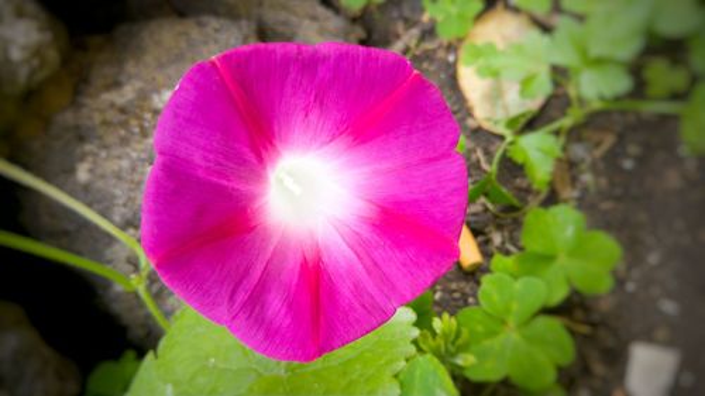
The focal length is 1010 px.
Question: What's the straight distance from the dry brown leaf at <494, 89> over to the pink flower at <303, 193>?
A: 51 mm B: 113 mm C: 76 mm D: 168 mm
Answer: C

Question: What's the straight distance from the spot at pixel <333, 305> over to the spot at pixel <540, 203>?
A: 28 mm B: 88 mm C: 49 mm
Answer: B

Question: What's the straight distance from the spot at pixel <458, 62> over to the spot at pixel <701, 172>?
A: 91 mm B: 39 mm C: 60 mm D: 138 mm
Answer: A

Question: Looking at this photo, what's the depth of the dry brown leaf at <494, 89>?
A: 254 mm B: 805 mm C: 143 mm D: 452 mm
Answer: A

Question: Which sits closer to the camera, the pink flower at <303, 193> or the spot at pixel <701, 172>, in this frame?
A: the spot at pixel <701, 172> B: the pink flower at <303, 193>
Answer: A

